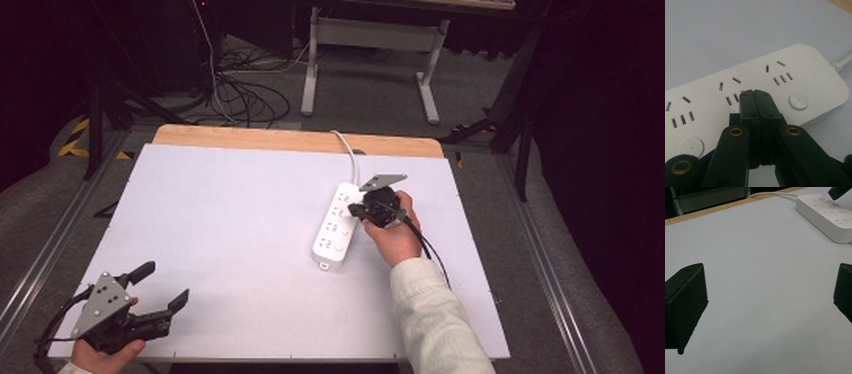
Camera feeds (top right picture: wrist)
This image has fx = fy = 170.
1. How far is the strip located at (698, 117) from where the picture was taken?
12.2 centimetres
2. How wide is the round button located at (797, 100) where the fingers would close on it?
1.5 centimetres
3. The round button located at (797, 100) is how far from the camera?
12.9 centimetres
